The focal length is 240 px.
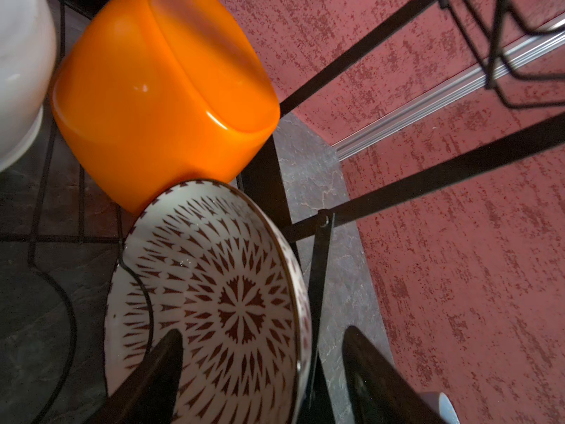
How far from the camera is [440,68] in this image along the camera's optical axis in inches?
19.09

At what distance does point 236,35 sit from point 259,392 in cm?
18.0

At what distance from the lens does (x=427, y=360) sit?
0.483 meters

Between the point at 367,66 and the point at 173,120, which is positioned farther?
the point at 367,66

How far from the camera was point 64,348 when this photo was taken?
109mm

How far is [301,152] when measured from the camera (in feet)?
1.409

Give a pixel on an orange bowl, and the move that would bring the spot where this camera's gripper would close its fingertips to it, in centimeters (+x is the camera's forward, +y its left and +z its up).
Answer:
(160, 102), offset (-0.1, 4.1, 9.1)

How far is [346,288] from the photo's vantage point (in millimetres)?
394

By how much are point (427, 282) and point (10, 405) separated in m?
0.574

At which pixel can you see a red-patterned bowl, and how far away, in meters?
[219, 305], 0.141 meters

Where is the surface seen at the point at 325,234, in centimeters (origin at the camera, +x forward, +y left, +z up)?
(16.0, -2.7, -1.4)

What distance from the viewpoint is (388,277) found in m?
0.547

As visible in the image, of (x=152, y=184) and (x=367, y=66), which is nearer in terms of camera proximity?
(x=152, y=184)

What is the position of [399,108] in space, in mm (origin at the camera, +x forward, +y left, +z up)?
(561, -261, 219)

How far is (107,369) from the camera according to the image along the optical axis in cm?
10.9

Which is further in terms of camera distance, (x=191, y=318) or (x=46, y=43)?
(x=191, y=318)

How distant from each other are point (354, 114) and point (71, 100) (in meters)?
0.539

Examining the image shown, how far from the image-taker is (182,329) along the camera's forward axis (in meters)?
0.138

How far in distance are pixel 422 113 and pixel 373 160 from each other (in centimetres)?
13.2
